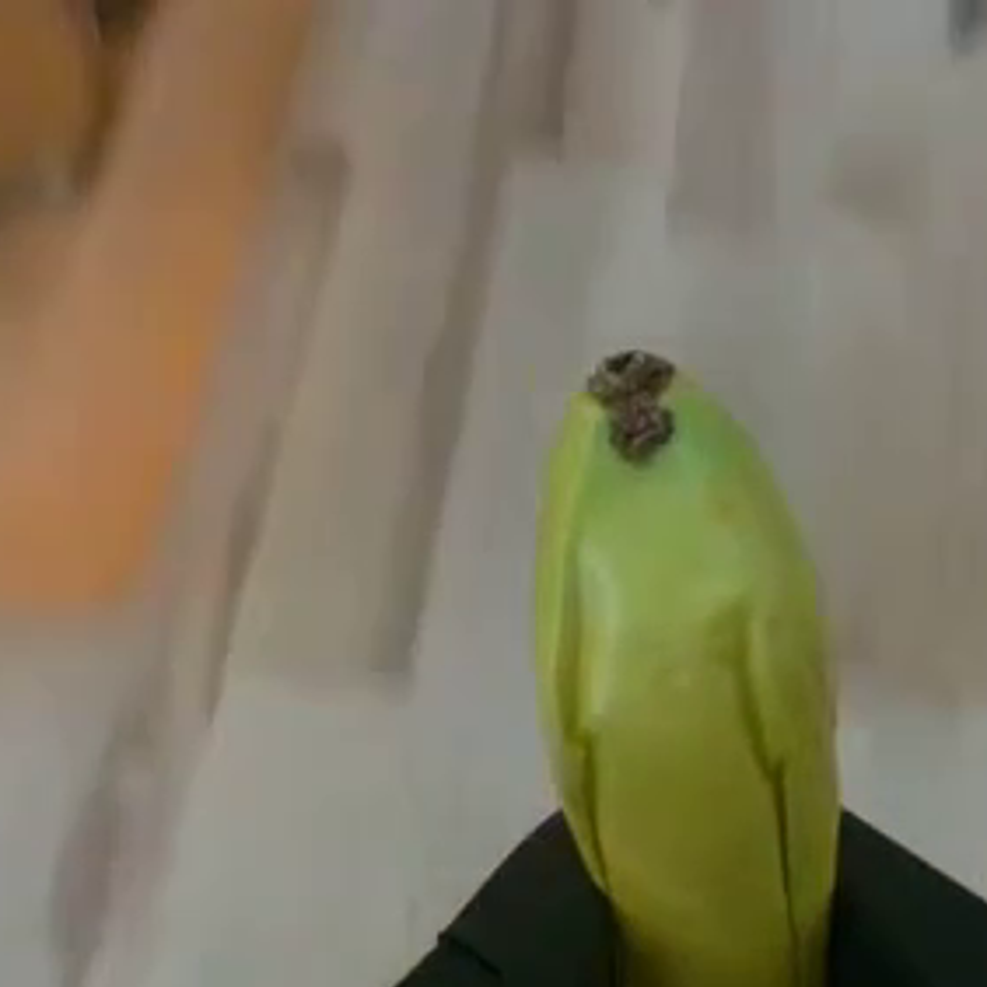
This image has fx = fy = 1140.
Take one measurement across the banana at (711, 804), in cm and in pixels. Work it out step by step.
True span ≈ 2.0 cm
Endpoints: (568, 815), (837, 796)
Apparent span = √((837 − 568)² + (815 − 796)²) = 270 px
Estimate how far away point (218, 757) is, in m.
0.247
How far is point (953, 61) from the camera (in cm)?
31.9
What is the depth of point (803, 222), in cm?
29.9
